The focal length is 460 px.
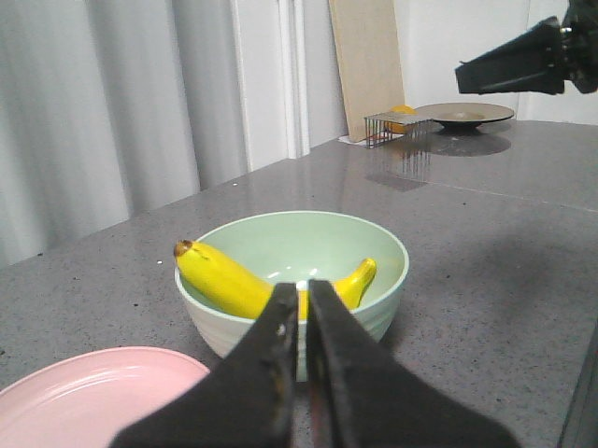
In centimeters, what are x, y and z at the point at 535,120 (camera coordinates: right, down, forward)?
(62.1, -22.2, 122.2)

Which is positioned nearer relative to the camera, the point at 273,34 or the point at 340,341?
the point at 340,341

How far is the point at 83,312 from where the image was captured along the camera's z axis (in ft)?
1.62

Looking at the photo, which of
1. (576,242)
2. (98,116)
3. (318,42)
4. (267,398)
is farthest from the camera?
(318,42)

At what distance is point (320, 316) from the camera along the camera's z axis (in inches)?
3.61

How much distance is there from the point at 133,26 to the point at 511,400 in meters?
0.68

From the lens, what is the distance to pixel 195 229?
67.8 centimetres

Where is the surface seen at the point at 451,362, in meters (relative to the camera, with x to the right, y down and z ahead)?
(0.133, 0.138, 0.406)

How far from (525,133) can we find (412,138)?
270 millimetres

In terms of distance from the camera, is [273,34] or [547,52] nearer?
[547,52]

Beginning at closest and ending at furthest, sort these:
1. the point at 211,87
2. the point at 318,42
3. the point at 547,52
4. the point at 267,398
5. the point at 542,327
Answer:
the point at 267,398 < the point at 547,52 < the point at 542,327 < the point at 211,87 < the point at 318,42

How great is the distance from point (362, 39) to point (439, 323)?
0.78m

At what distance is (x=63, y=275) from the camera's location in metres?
0.56

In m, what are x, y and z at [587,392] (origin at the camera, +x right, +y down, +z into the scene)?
(0.229, 0.149, 0.370)

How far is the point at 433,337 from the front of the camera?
0.44m

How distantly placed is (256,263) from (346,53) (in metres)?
0.68

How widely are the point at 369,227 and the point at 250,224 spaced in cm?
12.5

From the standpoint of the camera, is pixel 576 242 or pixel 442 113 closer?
pixel 576 242

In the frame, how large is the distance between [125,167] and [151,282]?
269 mm

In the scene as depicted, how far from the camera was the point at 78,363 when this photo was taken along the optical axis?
393 millimetres

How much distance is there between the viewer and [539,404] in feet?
1.18

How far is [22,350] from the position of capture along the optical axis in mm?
439

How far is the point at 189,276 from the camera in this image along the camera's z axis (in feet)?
1.24
